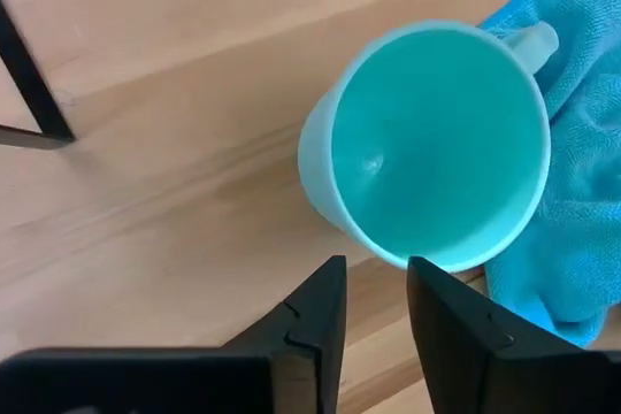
distance, fingertips to the teal cloth seen at (616, 196): 185 mm
